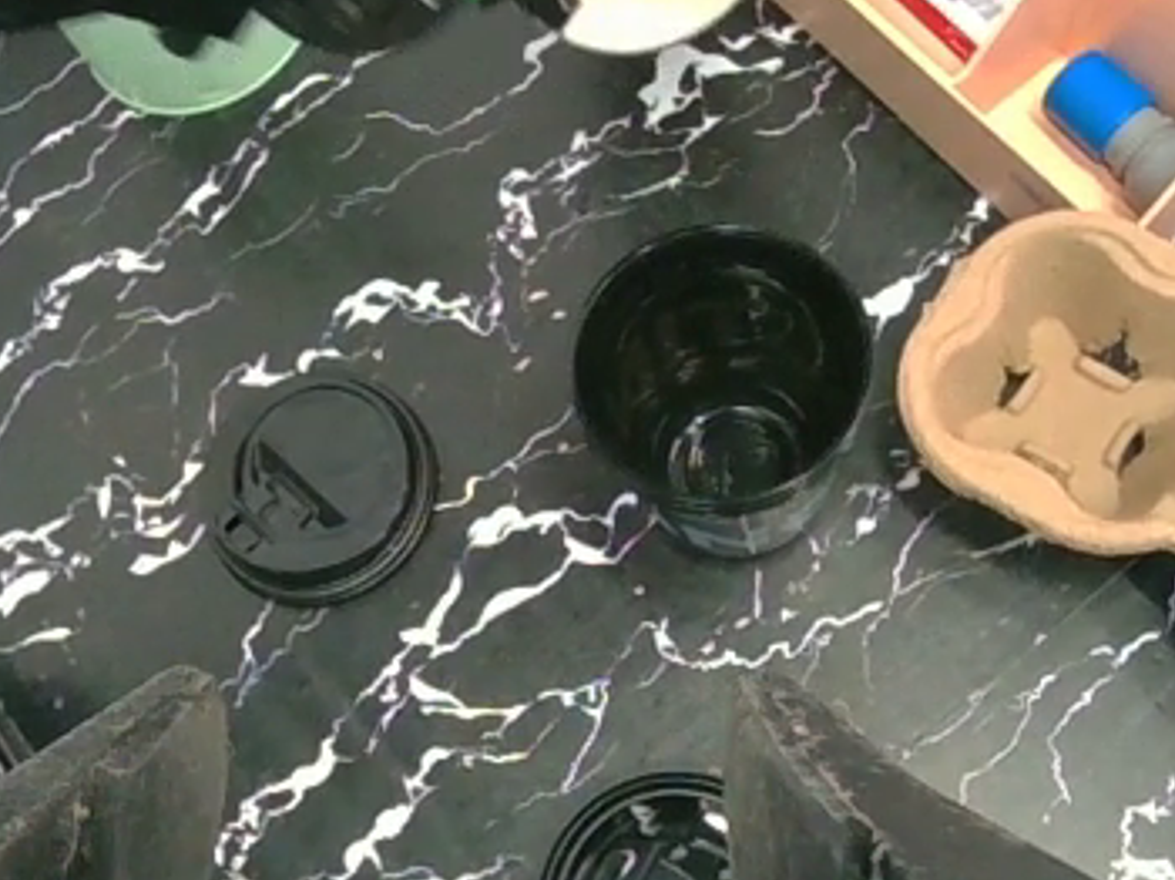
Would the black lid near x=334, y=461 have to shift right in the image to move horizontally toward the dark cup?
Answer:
Yes.
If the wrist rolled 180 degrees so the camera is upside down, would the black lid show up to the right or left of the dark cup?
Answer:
Right.
